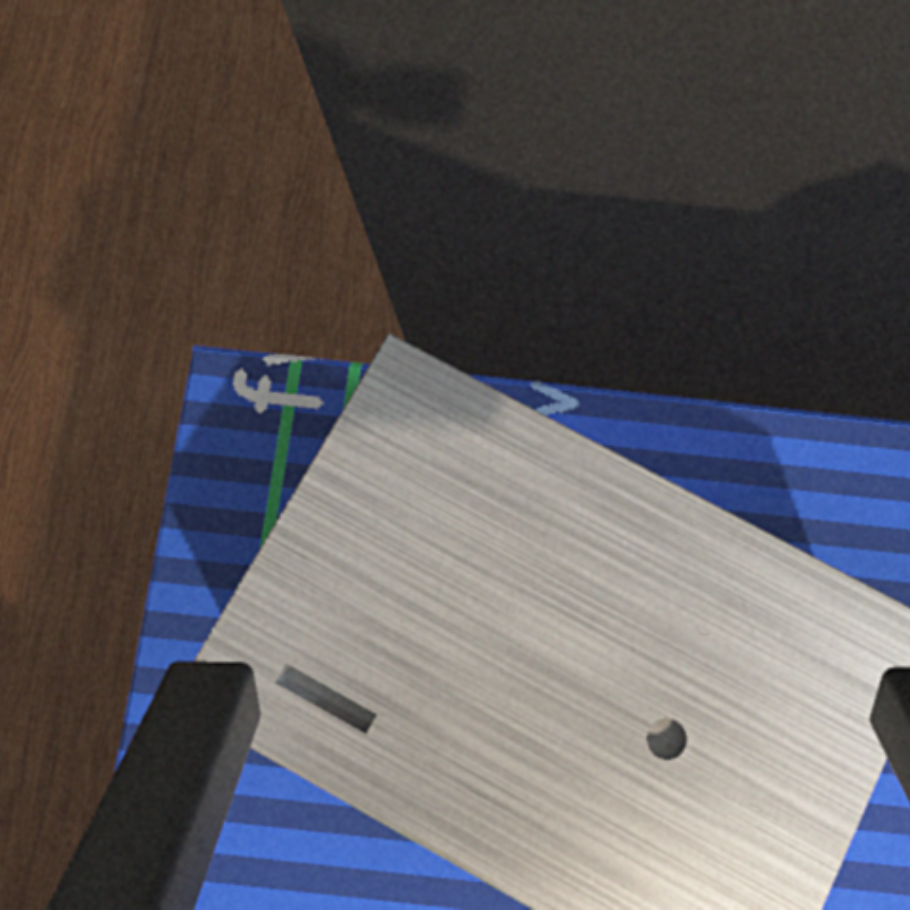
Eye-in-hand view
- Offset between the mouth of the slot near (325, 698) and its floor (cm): 0.8
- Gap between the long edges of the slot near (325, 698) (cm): 0.5
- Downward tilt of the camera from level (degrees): 79
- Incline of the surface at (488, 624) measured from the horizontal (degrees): 0
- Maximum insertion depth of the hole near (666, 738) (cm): 0.6
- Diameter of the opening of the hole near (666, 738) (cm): 1.0
